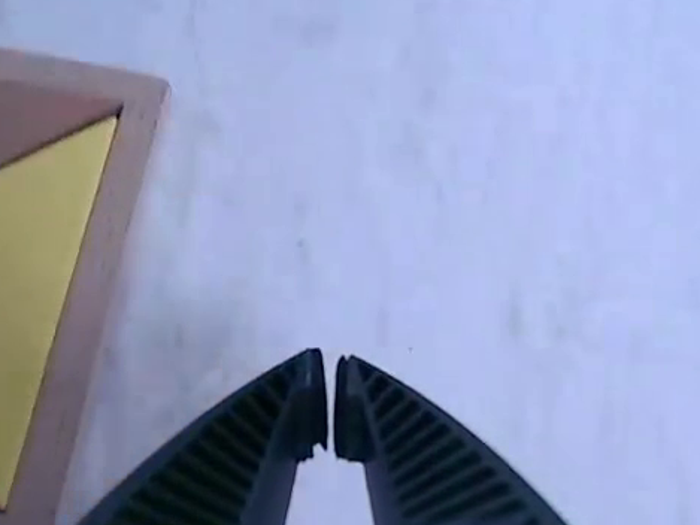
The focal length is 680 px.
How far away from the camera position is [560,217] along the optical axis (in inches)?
7.77

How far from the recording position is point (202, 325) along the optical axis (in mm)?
174

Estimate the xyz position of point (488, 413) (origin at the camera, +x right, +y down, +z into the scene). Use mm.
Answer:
(36, 39, 173)

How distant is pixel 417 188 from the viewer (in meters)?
0.196

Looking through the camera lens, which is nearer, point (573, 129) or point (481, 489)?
point (481, 489)

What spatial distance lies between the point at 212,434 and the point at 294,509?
6.3 centimetres

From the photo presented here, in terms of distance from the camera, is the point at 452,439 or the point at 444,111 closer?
the point at 452,439

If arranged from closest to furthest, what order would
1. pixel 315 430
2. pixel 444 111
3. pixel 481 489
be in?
1. pixel 481 489
2. pixel 315 430
3. pixel 444 111

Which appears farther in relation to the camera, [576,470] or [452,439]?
[576,470]

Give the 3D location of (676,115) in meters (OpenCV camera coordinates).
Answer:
(0.104, -0.047, 0.217)

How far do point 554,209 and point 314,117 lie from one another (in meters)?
0.075

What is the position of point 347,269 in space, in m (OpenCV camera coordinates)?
(-0.001, 0.002, 0.184)

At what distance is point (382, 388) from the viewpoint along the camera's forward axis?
0.121 meters

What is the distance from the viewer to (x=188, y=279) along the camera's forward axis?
179 mm

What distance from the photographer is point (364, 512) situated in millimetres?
162

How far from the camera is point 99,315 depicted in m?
0.173

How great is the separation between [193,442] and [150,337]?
73mm

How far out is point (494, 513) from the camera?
90mm

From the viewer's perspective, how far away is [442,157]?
0.201 metres

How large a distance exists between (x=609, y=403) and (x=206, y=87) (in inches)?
5.65

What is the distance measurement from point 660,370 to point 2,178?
181 millimetres

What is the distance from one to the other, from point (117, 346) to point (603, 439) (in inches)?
4.99

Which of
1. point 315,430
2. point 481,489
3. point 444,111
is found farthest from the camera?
point 444,111
